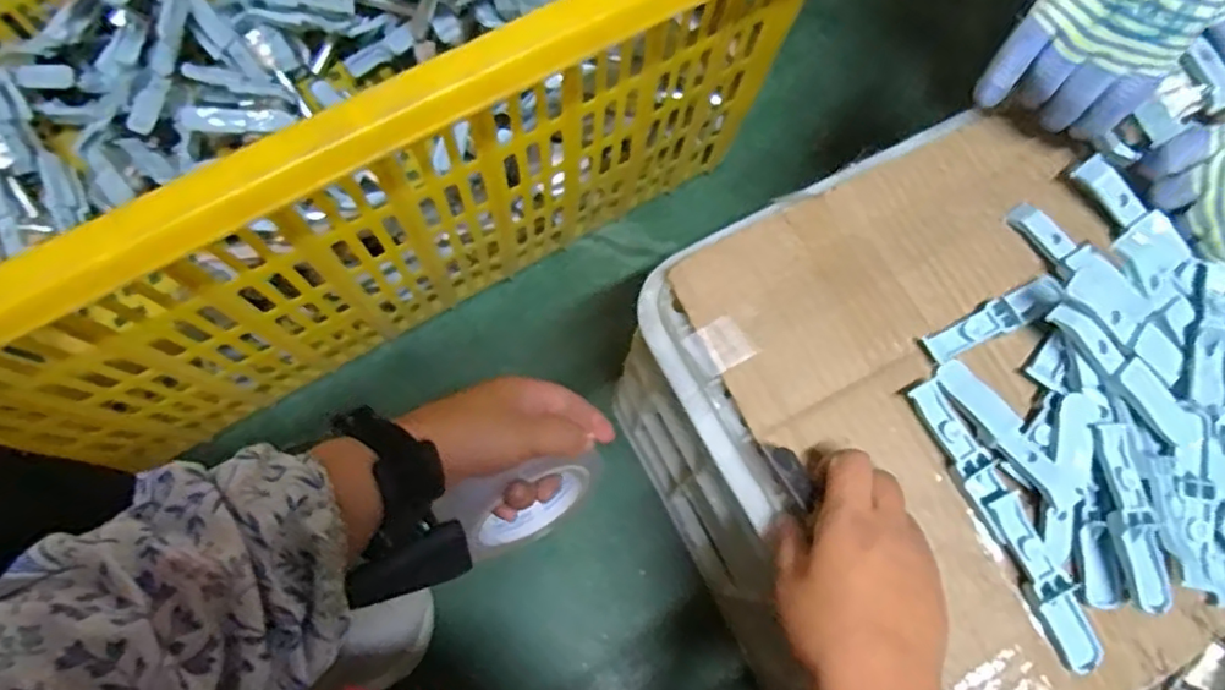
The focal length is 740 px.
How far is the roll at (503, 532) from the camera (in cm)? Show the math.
Edges: (441, 522), (597, 453)
Real span ≈ 11.0 cm
Span in the image = sqrt((597 - 441)^2 + (522 - 453)^2) = 171 px
Distance from the camera = focal length * real span / span in the image = 740 * 11.0 / 171 = 47.6 cm
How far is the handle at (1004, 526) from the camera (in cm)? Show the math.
Edges: (927, 380), (1094, 668)
Real span ≈ 18.8 cm
Span in the image = sqrt((1094 - 927)^2 + (668 - 380)^2) = 333 px
Distance from the camera = focal length * real span / span in the image = 740 * 18.8 / 333 = 41.8 cm
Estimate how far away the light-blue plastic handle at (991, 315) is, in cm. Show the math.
Edges: (925, 351), (1061, 287)
Real span ≈ 9.2 cm
Span in the image = sqrt((1061 - 925)^2 + (351 - 287)^2) = 150 px
Distance from the camera = focal length * real span / span in the image = 740 * 9.2 / 150 = 45.4 cm
